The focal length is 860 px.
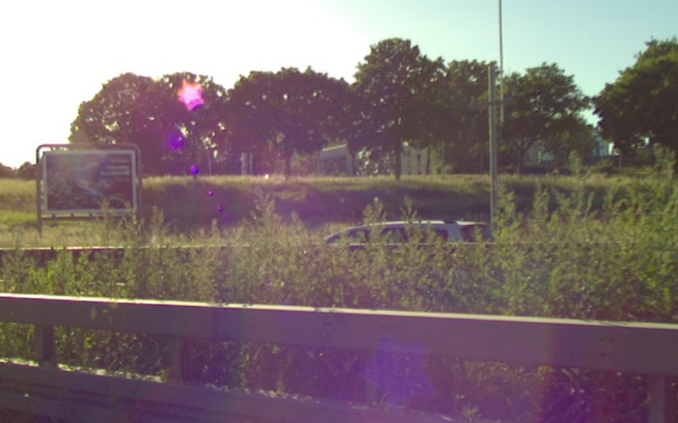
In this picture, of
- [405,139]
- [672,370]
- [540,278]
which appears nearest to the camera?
[672,370]

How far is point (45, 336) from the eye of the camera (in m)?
6.63

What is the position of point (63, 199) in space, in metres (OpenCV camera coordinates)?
(-22.39, -0.91, 67.66)

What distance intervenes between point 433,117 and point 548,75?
10.3 m

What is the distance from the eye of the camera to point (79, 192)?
68076mm

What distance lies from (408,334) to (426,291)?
2.81 feet

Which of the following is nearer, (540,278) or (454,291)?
(540,278)

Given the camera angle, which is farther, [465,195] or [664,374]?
[465,195]

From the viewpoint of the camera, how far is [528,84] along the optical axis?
75.1 m

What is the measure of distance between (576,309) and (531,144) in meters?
75.9

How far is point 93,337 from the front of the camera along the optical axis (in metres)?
6.47

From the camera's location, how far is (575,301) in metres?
4.05

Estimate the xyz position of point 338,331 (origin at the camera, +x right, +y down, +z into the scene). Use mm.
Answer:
(-9, 562, 4155)

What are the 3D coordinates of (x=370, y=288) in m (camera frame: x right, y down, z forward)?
(0.18, 0.45, 5.19)

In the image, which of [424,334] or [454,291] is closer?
[424,334]

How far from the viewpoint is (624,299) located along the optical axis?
4222mm

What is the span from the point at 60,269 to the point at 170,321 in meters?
3.24

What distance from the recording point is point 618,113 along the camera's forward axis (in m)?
69.3

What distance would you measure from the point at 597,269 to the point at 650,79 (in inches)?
2733

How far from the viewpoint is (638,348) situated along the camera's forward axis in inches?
135

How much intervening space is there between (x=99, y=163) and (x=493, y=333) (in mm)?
68292

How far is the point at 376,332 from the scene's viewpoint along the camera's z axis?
13.4 ft

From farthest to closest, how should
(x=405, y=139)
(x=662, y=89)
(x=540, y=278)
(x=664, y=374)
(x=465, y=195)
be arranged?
(x=405, y=139) > (x=465, y=195) > (x=662, y=89) > (x=540, y=278) > (x=664, y=374)
